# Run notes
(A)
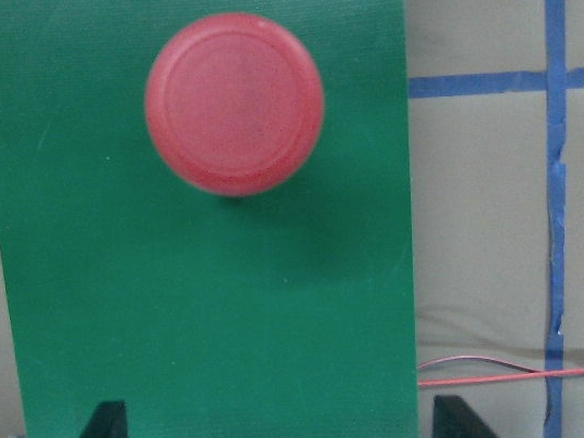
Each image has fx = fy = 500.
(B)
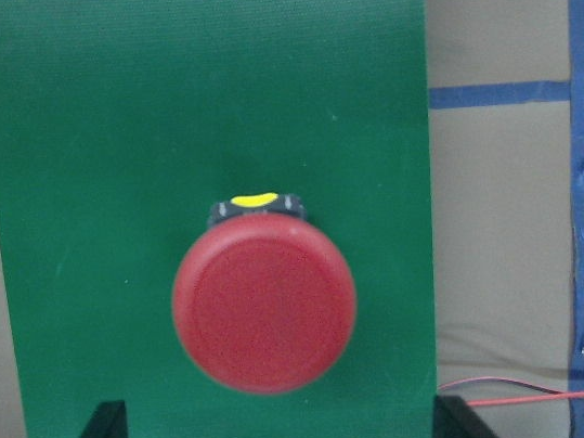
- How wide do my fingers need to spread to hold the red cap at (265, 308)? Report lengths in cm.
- 5cm.
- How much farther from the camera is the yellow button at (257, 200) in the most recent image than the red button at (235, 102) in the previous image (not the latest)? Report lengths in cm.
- 3cm.
